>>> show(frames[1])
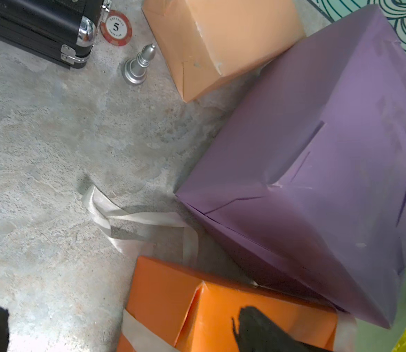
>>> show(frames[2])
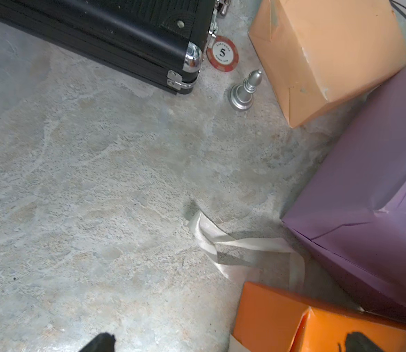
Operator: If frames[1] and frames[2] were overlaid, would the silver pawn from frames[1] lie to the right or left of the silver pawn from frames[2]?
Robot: Left
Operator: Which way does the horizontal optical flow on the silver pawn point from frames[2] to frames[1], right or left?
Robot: Left
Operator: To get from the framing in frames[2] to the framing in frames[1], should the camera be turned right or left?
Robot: Right
